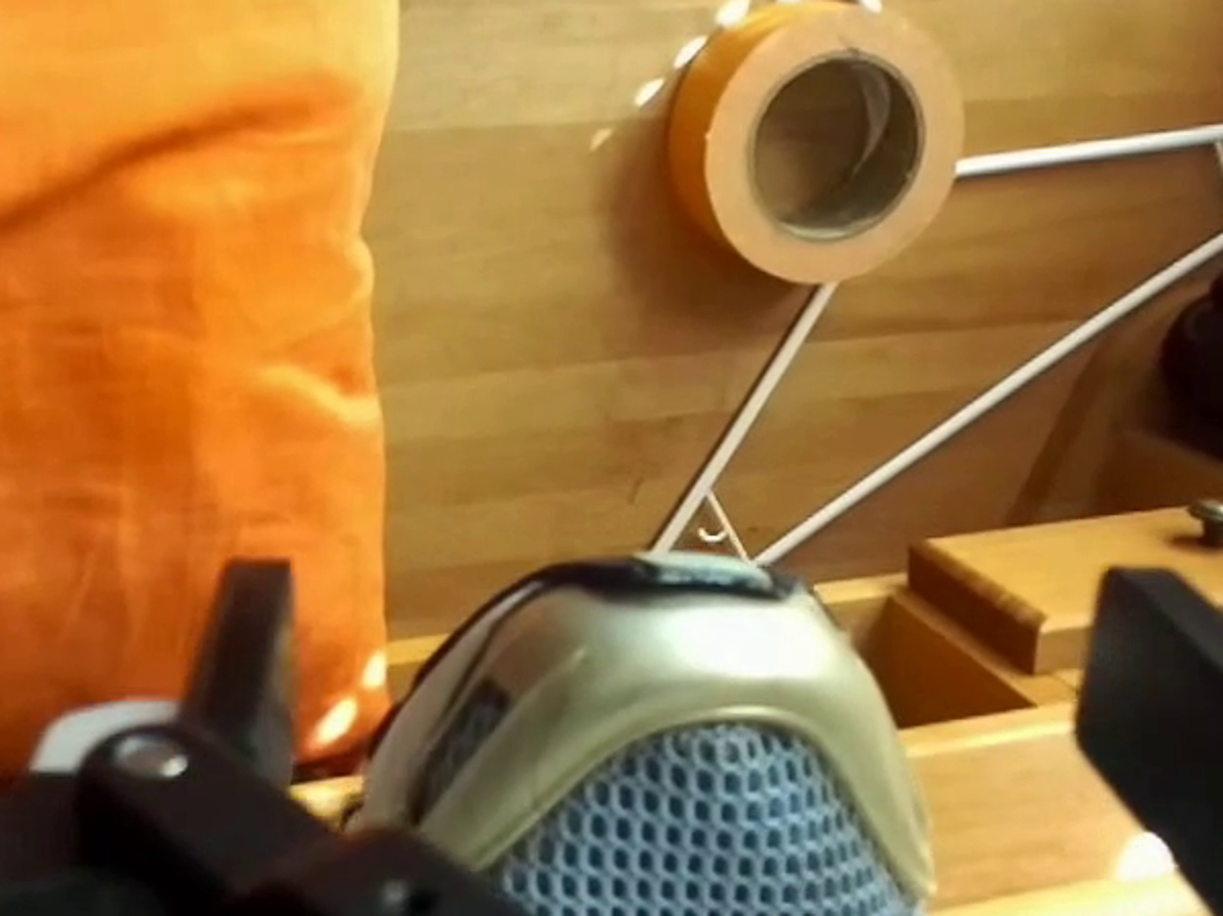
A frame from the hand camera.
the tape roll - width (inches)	5.0
